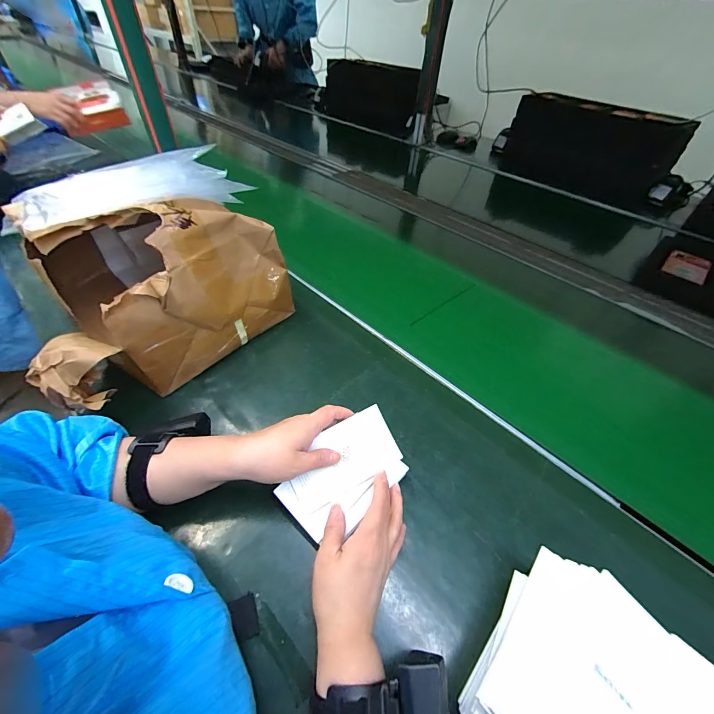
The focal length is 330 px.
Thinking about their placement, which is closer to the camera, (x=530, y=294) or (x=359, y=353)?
(x=359, y=353)

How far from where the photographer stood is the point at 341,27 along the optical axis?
1.42 metres

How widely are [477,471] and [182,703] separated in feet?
1.05

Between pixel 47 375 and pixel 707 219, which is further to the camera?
pixel 707 219

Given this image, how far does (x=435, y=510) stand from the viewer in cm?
36.4

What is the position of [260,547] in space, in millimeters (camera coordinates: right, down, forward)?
(-99, 196, 343)

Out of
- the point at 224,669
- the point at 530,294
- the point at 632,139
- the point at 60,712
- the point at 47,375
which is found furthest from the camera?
the point at 632,139

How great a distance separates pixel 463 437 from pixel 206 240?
0.41 metres

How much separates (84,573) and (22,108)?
1182mm

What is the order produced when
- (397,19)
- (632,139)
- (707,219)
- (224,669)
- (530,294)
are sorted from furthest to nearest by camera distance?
1. (397,19)
2. (632,139)
3. (707,219)
4. (530,294)
5. (224,669)

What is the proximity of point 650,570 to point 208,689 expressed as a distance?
398mm

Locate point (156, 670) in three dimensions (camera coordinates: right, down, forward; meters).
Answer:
(-0.114, 0.179, 0.190)

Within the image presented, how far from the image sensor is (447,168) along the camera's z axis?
1.31 meters

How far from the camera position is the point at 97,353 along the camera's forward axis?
0.37 m

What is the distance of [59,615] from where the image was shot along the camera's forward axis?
17.5cm

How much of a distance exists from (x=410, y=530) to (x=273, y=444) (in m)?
0.17

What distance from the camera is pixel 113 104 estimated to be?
3.359 feet

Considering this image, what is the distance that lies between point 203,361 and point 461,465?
37.0 centimetres

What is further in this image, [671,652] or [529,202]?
[529,202]

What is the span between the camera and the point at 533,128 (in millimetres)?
1185

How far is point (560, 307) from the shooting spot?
0.71m

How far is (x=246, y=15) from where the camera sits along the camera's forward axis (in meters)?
1.84

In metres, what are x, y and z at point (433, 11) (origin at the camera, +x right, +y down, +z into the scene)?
(0.255, -1.151, 1.109)
